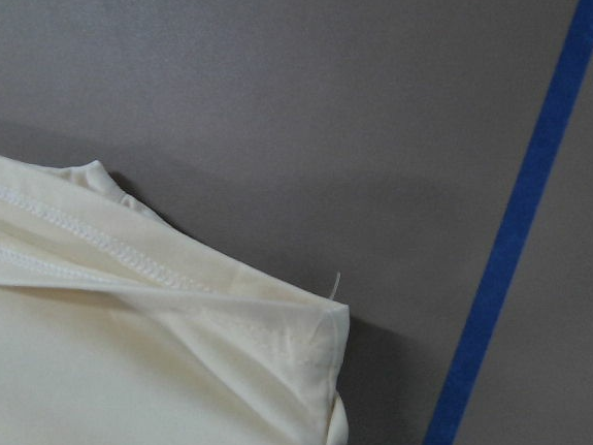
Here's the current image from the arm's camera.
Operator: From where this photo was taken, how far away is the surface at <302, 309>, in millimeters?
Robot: 175
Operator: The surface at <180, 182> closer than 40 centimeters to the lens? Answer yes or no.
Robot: yes
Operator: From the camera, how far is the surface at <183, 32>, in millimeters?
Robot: 209
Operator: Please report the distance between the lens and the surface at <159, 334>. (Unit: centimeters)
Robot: 19.2
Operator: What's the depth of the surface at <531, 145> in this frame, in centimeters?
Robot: 18.0
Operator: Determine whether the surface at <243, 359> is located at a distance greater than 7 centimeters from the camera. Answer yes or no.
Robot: yes
